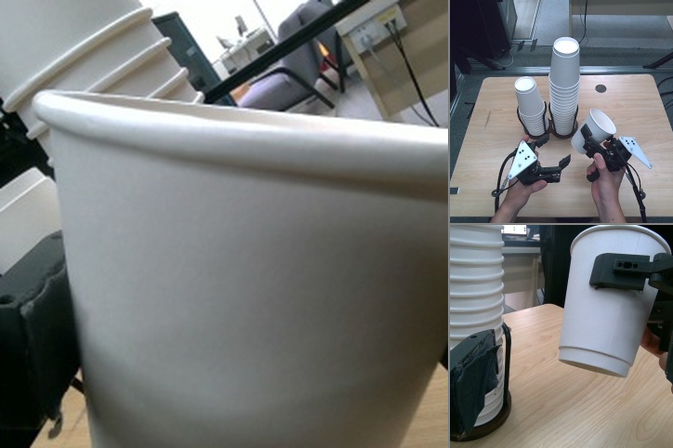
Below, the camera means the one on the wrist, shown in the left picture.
[request] If you measured straight from point column 199, row 171 to point column 131, row 381 with a ruler, what would you get, in millimeters? No need to be exact.
[reply] 39
[request] If you measured straight from the cup near column 275, row 299 to point column 174, row 86 with a ruler, what would you get, in millimeters? No need to be exact.
[reply] 160
[request] If you measured straight from point column 420, row 210 to point column 53, row 267 with a ruler, what would you get, in millimeters? No need to be exact.
[reply] 61
